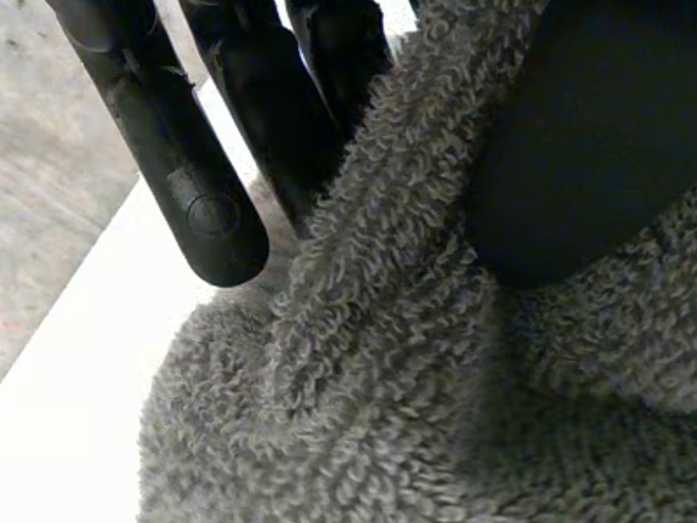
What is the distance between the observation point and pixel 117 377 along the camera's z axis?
43.6 cm

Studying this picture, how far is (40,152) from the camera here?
2.101 feet

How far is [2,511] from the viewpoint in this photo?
44.4cm

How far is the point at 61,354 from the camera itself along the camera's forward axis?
21.22 inches

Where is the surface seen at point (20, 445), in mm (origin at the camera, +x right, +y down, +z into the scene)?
(-223, 126, 489)

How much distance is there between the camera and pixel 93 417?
1.403 ft

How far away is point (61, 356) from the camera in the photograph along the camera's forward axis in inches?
21.10

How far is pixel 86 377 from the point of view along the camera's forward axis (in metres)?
0.474

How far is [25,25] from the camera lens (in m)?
0.633

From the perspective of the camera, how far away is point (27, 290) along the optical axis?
0.634 meters
